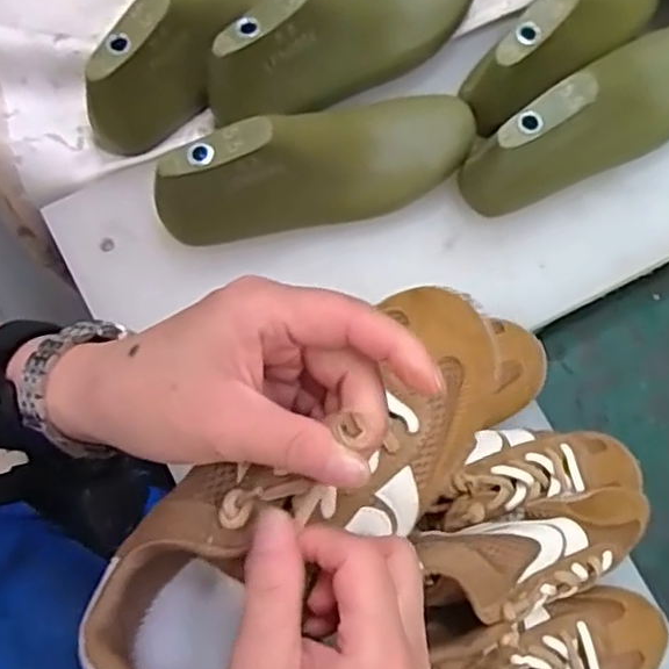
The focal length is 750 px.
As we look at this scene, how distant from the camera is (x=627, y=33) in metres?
0.595

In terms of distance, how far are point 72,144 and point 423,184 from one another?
25.5cm

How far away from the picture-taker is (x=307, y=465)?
0.813 ft

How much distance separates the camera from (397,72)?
0.585 meters

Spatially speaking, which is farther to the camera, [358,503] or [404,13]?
[404,13]

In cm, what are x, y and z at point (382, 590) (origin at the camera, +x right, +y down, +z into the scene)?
(1.6, 8.6, 24.8)

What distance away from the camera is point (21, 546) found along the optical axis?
351 millimetres

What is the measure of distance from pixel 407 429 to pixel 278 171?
0.251 m

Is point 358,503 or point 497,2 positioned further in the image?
point 497,2

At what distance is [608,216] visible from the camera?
570mm

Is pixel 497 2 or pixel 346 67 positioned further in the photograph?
pixel 497 2

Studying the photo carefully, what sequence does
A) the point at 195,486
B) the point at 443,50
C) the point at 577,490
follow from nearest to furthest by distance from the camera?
the point at 195,486 → the point at 577,490 → the point at 443,50

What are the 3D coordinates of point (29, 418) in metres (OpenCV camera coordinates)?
(-0.116, 0.032, 0.282)

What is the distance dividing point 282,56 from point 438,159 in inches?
5.06

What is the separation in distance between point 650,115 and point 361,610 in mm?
467

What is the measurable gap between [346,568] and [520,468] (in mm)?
233

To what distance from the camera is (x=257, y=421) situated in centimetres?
24.8

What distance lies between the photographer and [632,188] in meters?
0.576

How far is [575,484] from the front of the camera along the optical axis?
0.461 meters

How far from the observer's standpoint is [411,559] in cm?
27.8

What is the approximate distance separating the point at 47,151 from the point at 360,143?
0.228 metres

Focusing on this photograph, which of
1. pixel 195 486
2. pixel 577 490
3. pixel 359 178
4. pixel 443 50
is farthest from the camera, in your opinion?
pixel 443 50

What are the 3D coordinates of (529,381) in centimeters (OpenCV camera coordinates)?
(12.9, 3.1, 50.0)
